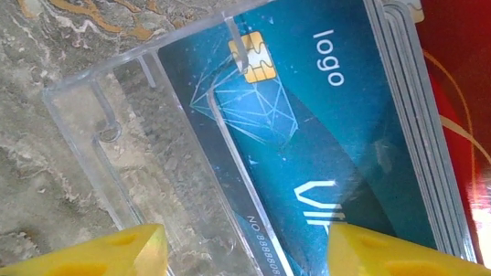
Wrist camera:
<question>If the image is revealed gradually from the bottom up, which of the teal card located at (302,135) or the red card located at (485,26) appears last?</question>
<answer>The red card.</answer>
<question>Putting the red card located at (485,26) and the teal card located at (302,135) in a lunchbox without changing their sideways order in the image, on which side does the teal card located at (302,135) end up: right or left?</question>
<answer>Left.</answer>
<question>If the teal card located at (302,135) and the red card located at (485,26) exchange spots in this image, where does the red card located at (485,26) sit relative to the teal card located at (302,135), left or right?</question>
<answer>Left.</answer>
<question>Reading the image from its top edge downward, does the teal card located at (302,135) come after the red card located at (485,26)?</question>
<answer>Yes.</answer>
